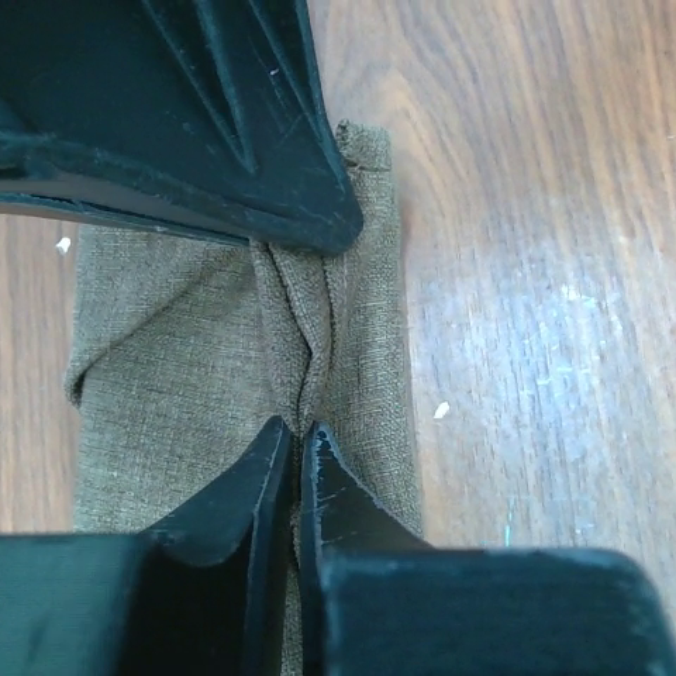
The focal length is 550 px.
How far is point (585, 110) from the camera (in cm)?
17.0
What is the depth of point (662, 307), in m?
0.16
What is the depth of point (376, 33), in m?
0.18
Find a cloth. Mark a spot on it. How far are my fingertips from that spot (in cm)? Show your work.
Where the fingertips would meet: at (299, 433), depth: about 14.8 cm
Cloth: at (203, 338), depth: about 17.0 cm
Forward = object depth - fingertip depth = 17.0 - 14.8 = 2.2 cm
Right of the fingertips: about -3.1 cm
Down from the fingertips: about -2.6 cm
Total distance = sqrt(forward^2 + right^2 + down^2) = sqrt(2.2^2 + (-3.1)^2 + (-2.6)^2) = 4.6 cm
